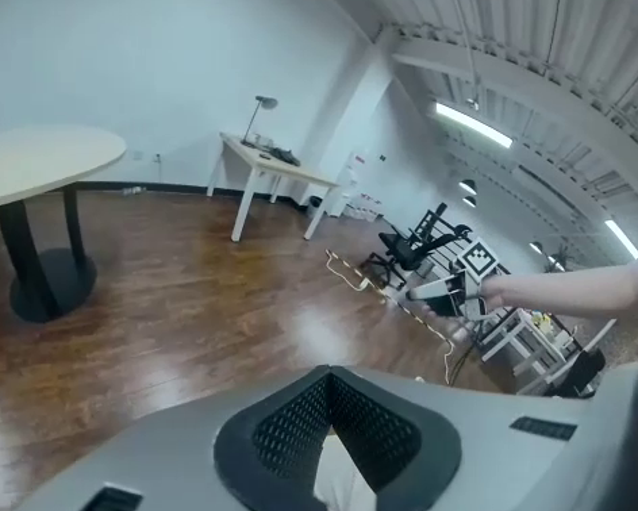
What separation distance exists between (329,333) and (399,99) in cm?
432.3

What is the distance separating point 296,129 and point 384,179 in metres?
2.858

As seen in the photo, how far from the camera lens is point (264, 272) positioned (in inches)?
65.38

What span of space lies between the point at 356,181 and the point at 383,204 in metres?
2.011

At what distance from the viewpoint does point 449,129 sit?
14.169 feet

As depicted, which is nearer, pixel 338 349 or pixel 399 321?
pixel 338 349

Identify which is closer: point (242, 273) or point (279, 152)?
point (242, 273)

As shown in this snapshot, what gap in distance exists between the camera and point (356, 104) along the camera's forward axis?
8.216ft

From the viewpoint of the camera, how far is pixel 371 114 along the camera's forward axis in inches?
109.81

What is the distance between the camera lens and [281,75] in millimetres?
1879

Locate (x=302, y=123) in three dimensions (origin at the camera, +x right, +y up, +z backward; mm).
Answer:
(-243, 1780, -2493)

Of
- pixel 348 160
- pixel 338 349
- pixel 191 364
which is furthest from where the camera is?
pixel 348 160

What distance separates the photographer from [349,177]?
3.444 m

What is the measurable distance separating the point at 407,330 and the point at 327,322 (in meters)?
0.959

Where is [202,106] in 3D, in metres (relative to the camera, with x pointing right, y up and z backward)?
(-1.165, 1.471, -1.617)

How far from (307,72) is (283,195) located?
1.729 m

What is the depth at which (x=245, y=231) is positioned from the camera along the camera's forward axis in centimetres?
202.0

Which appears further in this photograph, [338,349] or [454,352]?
[454,352]

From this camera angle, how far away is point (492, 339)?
2.623 meters

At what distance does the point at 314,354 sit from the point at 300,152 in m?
2.656

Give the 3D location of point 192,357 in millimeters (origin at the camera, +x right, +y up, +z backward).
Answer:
(-638, -505, -873)

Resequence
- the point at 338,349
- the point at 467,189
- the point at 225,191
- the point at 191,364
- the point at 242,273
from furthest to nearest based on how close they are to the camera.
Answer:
1. the point at 467,189
2. the point at 225,191
3. the point at 242,273
4. the point at 338,349
5. the point at 191,364

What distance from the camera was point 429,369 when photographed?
5.096 feet
